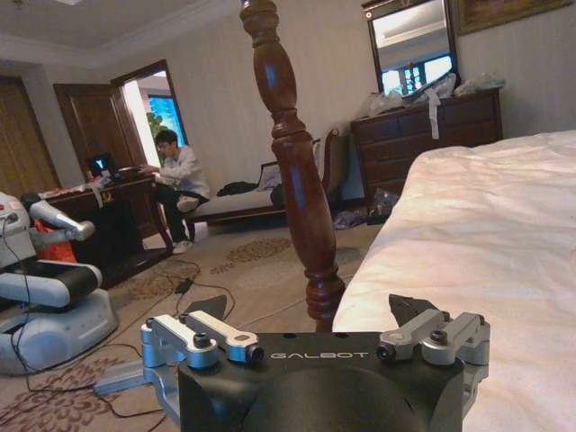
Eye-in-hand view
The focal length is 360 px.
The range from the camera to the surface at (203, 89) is 162.5 inches.
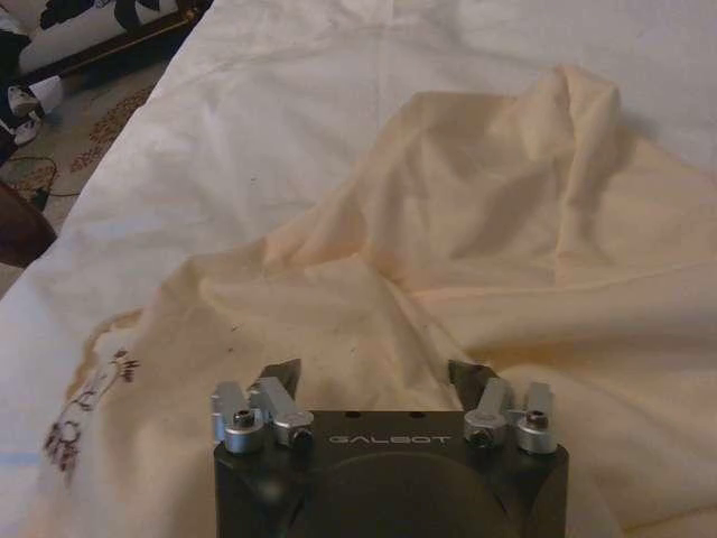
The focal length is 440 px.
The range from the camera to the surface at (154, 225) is 17.1 inches.
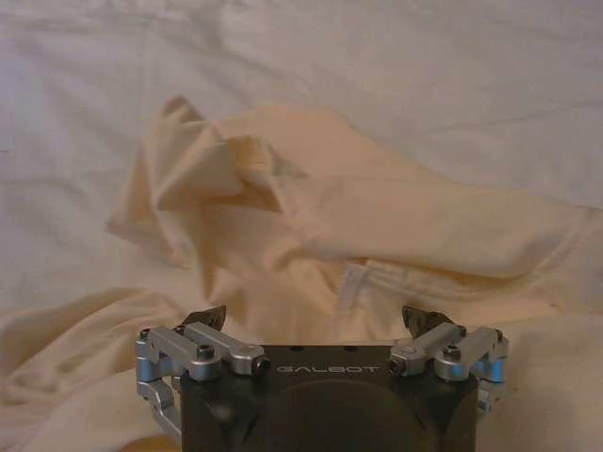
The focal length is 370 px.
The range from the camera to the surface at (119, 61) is 16.2 inches.
